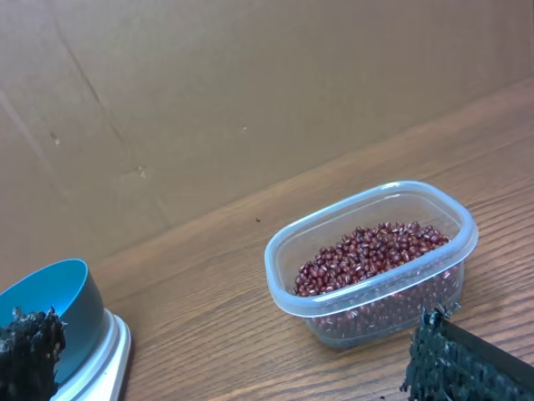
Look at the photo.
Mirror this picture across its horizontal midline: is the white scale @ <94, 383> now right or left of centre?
left
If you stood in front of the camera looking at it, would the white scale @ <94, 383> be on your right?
yes
